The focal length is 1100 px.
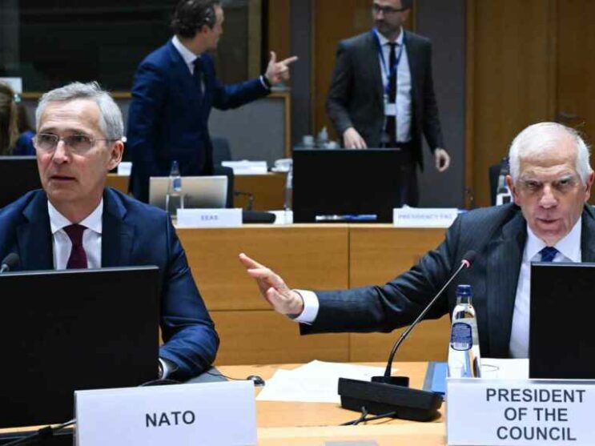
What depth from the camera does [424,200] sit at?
8.96 meters

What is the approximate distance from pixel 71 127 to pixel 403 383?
942 mm

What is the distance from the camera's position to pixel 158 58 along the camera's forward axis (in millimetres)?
5158

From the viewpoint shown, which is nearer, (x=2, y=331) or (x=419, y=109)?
(x=2, y=331)

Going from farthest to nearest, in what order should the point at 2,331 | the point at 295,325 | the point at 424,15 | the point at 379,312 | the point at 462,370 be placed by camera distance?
1. the point at 424,15
2. the point at 295,325
3. the point at 379,312
4. the point at 462,370
5. the point at 2,331

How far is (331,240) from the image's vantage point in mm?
4327

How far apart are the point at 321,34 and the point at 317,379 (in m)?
6.52

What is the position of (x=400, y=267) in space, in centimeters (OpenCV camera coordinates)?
(41, 18, 434)

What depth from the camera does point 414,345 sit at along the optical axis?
428 cm

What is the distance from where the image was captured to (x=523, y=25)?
28.7ft

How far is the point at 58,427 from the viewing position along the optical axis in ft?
5.75

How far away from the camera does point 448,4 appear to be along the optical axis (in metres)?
8.75

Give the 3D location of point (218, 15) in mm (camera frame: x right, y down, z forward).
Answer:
(-379, -991, 5253)

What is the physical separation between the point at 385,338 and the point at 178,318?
1891 mm

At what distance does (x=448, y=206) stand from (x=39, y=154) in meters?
6.66

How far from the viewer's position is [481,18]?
8.79 m

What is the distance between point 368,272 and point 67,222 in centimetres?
198

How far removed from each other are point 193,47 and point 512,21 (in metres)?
4.26

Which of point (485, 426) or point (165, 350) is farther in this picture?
point (165, 350)

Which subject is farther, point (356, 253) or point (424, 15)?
point (424, 15)

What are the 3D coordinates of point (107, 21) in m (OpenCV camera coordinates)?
(-1.52, -1.62, 8.83)

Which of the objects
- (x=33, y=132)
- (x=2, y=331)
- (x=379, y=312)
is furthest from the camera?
(x=33, y=132)

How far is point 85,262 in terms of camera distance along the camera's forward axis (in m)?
2.54
